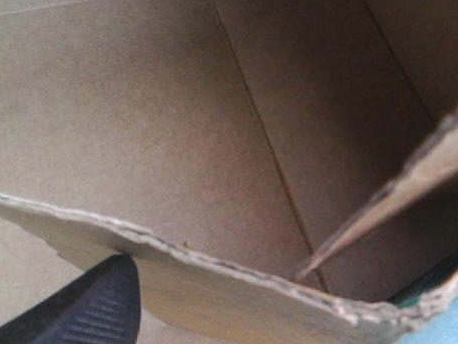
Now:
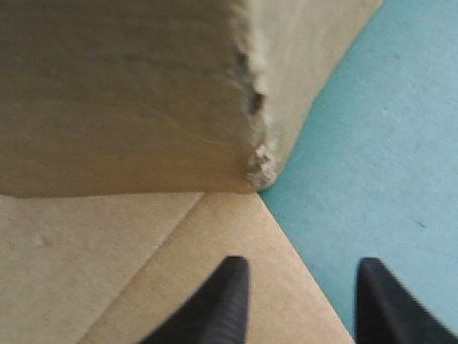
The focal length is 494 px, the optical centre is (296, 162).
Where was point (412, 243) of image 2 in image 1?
out of view
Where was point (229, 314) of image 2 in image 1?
on the gripper
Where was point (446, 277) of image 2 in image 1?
out of view
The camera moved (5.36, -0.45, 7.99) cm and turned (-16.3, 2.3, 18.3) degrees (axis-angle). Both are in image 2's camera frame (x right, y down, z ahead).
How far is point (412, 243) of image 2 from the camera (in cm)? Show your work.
In image 1: out of view, so can't triangulate
Estimated depth ~ 20.2 cm
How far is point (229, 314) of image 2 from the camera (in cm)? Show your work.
In image 1: it moves with the camera, so can't triangulate
Estimated depth ~ 9.4 cm
